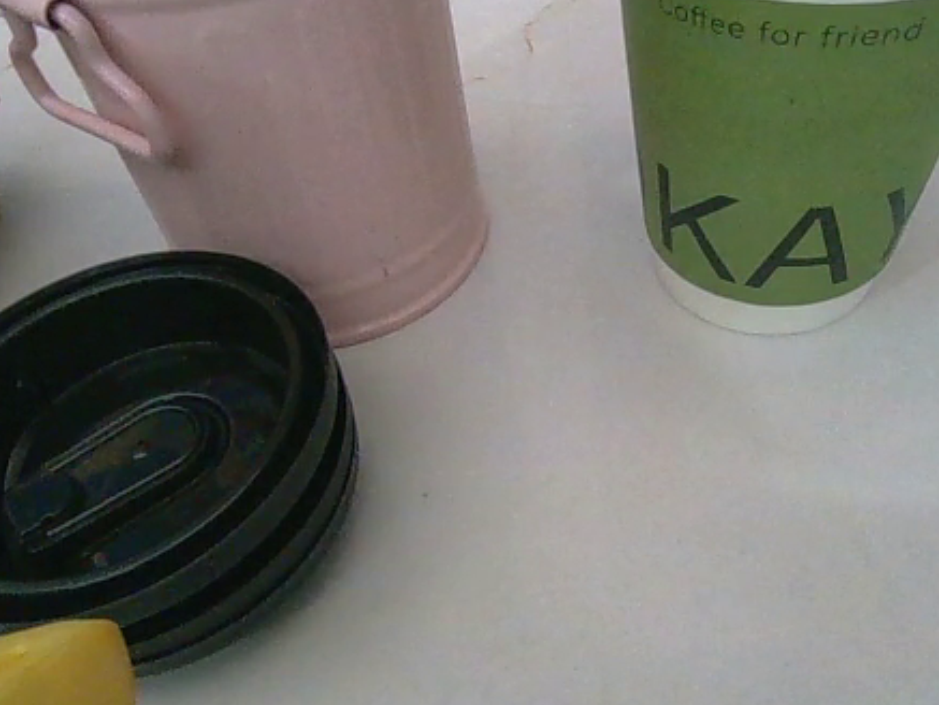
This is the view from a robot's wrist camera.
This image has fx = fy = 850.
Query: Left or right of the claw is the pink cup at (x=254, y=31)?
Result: Left.
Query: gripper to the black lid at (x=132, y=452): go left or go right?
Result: Left.
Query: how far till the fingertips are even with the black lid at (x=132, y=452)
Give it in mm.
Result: Around 83 mm.
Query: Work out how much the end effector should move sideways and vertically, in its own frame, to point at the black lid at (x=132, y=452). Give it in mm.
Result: Left 88 mm / down 25 mm.
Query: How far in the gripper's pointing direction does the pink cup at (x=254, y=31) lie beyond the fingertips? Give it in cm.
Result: Around 10.4 cm.
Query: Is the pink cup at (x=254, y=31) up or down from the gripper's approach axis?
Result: Up.
